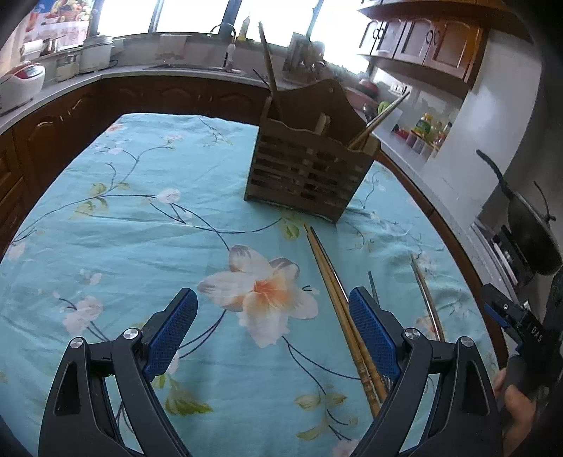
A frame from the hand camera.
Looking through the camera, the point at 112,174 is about 251 millimeters away.
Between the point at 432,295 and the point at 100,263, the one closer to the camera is the point at 100,263.
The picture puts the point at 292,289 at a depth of 212 millimeters.
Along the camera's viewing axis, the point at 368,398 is 141 millimeters out.
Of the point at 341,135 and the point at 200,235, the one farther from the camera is the point at 341,135.
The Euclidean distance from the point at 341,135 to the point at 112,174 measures 337 millimeters.
